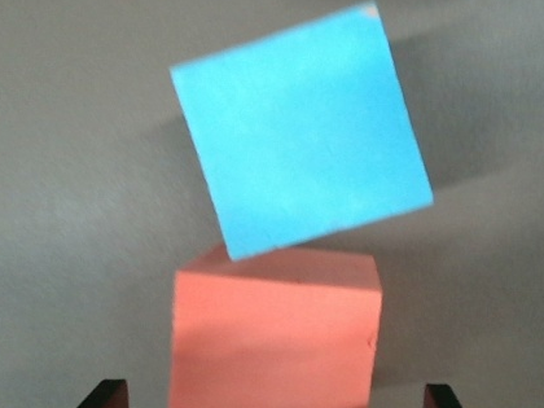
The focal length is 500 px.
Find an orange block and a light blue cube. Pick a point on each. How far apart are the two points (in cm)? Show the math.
Orange block: pixel (273, 329), depth ≈ 14.8 cm
Light blue cube: pixel (297, 113), depth ≈ 14.1 cm
Offset in the image plane ≈ 6.3 cm
Depth offset = 14.8 - 14.1 = 0.7 cm
Distance = √(offset in the image plane² + depth offset²) = √(6.3² + 0.7²) = 6.3 cm
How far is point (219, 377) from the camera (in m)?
0.150
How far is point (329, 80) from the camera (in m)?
0.140
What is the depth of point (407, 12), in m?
0.193
